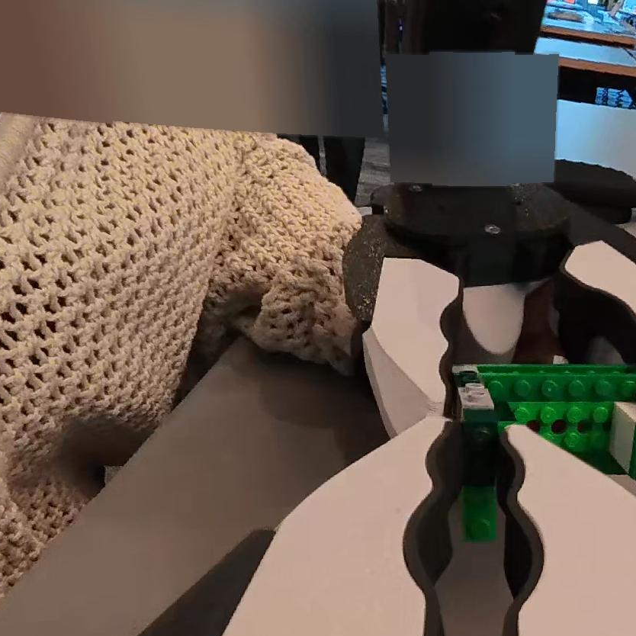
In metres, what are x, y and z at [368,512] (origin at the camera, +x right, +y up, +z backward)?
(0.008, -0.031, -0.095)

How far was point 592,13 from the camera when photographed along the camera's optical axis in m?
4.47

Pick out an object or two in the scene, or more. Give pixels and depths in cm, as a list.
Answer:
- small dark-green brick [478, 457]: 13.0 cm

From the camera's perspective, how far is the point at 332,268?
0.35 m

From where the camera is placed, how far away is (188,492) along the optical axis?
269mm

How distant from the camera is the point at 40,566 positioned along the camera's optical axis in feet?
0.78

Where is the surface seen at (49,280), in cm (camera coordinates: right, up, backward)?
(-9.6, 0.7, -28.0)

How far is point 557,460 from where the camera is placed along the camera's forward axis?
0.333ft

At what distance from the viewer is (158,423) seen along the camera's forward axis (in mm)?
342

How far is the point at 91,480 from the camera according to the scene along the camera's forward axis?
330mm

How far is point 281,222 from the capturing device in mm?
374
